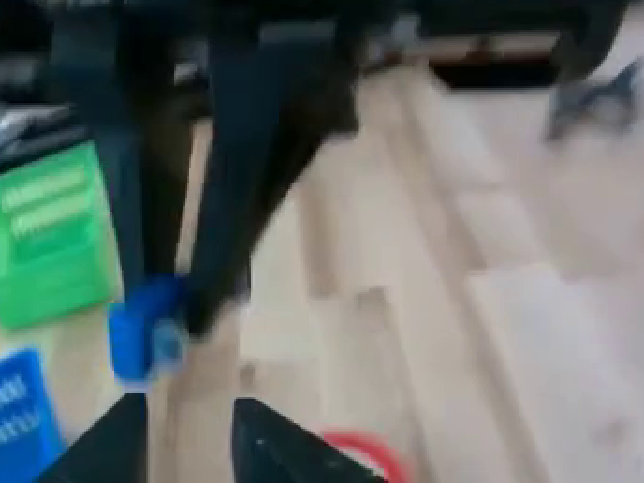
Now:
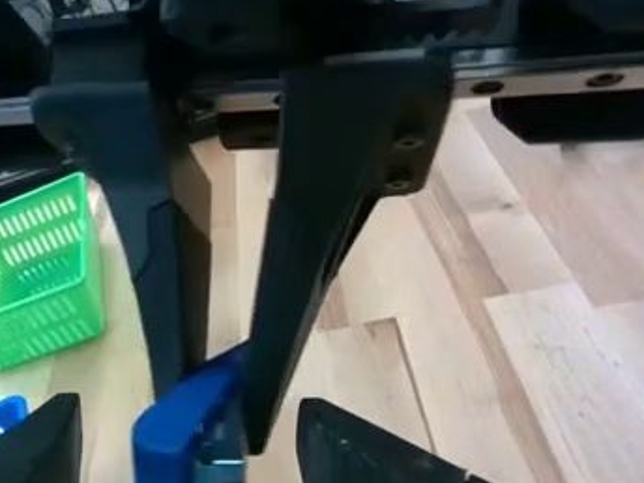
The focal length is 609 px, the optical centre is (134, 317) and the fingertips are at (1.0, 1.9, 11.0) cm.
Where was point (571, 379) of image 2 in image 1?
[541, 347]
